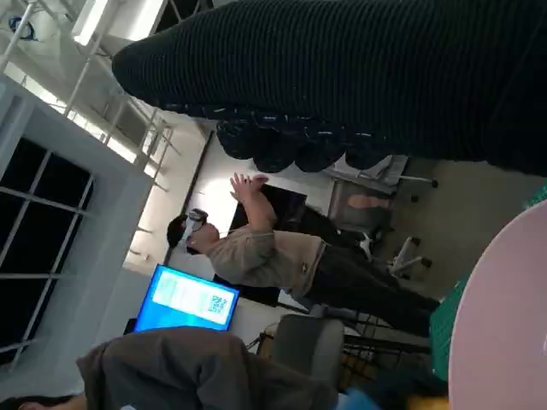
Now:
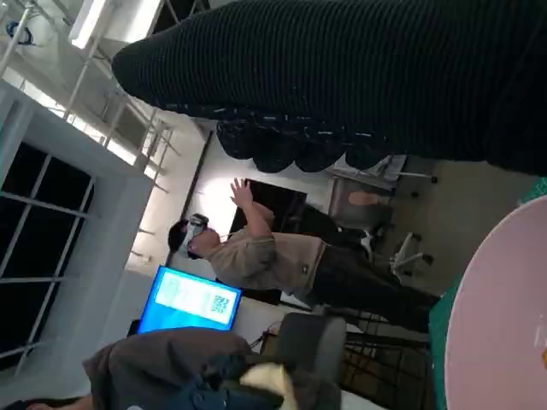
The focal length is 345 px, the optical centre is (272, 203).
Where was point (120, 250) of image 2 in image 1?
[118, 248]
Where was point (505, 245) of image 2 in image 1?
[515, 245]
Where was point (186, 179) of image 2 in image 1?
[186, 179]
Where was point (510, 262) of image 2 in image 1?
[520, 263]
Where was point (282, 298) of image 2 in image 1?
[280, 300]
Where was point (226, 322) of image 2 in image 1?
[222, 322]
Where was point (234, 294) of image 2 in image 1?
[232, 294]
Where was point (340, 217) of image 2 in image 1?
[339, 219]
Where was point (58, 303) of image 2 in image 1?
[54, 300]
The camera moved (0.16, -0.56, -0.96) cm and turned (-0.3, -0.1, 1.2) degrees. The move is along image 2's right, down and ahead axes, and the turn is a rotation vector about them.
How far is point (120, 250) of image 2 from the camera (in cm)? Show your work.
Match in image 1: (118, 248)
Lens distortion: small
Corrected for the turn = (118, 248) rotated by (0.3, 0.1, -1.2) degrees = (120, 249)
Disparity in y = 249 - 250 = -1 px, too small to triangulate
Depth by eye ≈ 342.2 cm
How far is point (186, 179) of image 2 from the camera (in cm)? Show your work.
Match in image 1: (186, 179)
Lens distortion: small
Corrected for the turn = (186, 179) rotated by (0.3, 0.1, -1.2) degrees = (186, 179)
Disparity in x = 186 - 186 = 0 px, too small to triangulate
Depth by eye ≈ 435.1 cm
